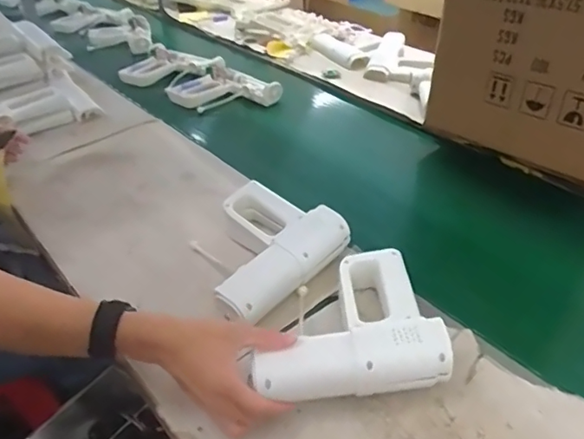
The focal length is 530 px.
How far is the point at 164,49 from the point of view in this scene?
4.936 feet

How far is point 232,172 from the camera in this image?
0.927 m

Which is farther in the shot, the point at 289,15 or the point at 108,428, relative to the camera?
the point at 289,15

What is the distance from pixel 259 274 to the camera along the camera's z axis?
678 millimetres

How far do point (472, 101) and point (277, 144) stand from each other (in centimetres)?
55.8

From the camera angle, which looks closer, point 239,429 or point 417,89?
point 239,429

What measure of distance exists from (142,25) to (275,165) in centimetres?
81.6

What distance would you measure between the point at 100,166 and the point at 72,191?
9.8 cm

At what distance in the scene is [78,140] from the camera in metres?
1.134

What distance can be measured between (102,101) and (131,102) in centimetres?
8.0

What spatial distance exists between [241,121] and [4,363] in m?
0.742

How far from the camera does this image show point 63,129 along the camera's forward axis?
1174mm

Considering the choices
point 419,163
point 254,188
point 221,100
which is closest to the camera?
point 254,188

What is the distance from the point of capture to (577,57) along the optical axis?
773 millimetres

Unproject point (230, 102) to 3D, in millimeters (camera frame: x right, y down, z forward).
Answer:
(-147, -280, 1264)

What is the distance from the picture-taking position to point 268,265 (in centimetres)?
68.3

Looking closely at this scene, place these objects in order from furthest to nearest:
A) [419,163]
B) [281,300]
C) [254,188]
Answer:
[419,163] → [254,188] → [281,300]

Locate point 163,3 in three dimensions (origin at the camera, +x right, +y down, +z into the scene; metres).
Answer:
(-0.496, -0.833, 2.027)

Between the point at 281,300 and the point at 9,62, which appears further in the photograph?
the point at 9,62

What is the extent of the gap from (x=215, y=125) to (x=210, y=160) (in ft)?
1.140

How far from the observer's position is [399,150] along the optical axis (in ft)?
3.837

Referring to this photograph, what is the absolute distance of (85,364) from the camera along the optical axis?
1032 mm

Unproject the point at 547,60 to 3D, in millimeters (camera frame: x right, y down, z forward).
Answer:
(391, -243, 805)
